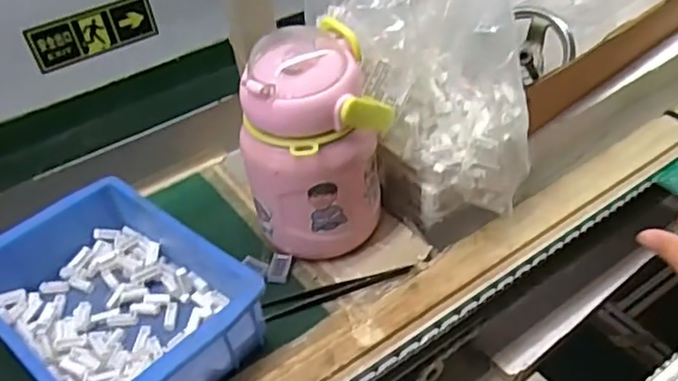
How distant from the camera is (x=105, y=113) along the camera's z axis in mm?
2158

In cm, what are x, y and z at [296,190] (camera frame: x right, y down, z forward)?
(-2.9, 0.0, 45.0)

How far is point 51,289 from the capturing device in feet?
1.650

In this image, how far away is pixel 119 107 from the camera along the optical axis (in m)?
2.170

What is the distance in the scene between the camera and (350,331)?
446mm

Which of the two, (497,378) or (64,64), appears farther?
(64,64)

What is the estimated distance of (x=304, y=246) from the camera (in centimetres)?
48.8

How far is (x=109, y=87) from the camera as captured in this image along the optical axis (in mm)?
2142

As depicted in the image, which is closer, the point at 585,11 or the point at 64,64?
the point at 585,11

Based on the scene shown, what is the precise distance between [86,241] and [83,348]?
104mm

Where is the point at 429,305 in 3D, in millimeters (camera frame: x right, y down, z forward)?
(67, 85, 459)

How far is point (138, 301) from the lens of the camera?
0.480 m

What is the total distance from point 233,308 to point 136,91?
1944mm

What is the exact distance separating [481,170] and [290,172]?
0.480ft

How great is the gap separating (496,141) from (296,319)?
0.193 m

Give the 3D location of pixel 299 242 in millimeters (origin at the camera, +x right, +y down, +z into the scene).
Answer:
(-29, 40, 486)

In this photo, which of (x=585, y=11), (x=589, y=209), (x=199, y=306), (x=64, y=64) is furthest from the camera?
(x=64, y=64)

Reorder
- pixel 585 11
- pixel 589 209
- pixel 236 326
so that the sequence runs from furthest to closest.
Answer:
pixel 585 11, pixel 589 209, pixel 236 326

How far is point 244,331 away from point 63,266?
0.606 ft

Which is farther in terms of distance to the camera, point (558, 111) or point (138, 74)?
point (138, 74)

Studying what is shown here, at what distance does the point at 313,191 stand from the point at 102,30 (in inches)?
70.62

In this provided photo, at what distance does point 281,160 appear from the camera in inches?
17.29

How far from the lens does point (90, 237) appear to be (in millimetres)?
523
